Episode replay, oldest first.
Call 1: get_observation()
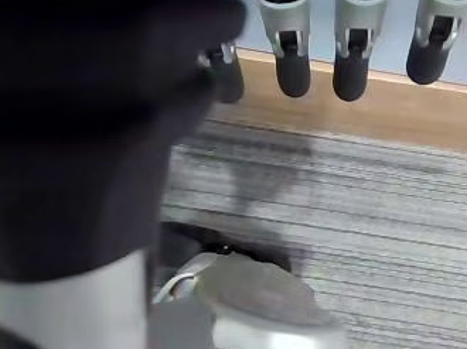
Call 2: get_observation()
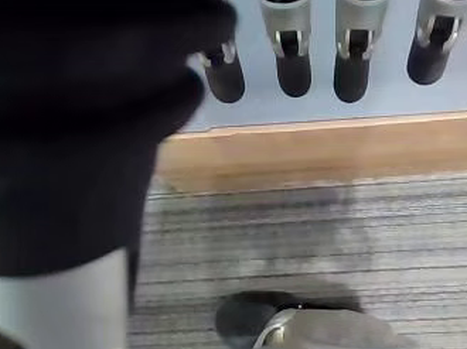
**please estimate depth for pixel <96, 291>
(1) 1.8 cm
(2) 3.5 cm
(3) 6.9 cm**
(3) 6.9 cm

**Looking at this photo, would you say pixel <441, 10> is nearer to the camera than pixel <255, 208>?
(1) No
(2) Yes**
(2) Yes

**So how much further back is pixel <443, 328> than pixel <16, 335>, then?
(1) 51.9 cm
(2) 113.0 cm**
(1) 51.9 cm

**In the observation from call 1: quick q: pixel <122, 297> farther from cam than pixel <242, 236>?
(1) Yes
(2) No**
(2) No

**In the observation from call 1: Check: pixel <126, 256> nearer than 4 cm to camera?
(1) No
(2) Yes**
(1) No

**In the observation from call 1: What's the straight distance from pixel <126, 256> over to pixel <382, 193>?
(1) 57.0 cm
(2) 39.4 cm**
(1) 57.0 cm

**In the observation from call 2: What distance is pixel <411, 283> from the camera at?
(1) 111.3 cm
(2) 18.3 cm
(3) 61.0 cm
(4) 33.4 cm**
(3) 61.0 cm

